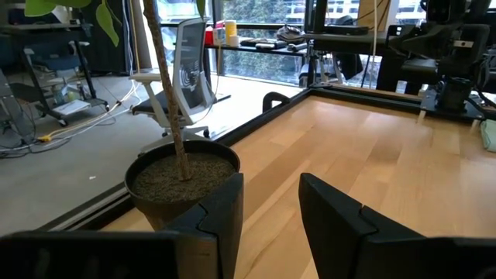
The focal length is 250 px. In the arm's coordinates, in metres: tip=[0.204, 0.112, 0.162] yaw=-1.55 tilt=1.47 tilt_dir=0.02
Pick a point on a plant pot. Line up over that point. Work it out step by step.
Plant pot: at (160, 212)
Going straight down, the gripper lands: below the image
Gap right in the image ≈ -0.096 m
Gap up in the image ≈ 0.096 m
Image right, in the arm's axes = (cos(yaw), sin(yaw)) = (cos(-1.55), sin(-1.55)) = (0.021, -1.000)
Image up, in the arm's axes = (-sin(yaw), cos(yaw)) = (1.000, 0.021)
Move = gap right × image right + gap up × image up = -0.096 × (0.021, -1.000) + 0.096 × (1.000, 0.021) = (0.094, 0.098) m
Target = tip + move = (0.204, 0.112) + (0.094, 0.098) = (0.298, 0.210) m
Length of the move = √(0.094² + 0.098²) = 0.136 m
Already lined up (within 0.02 m)? 0.136 ≥ 0.02, so no
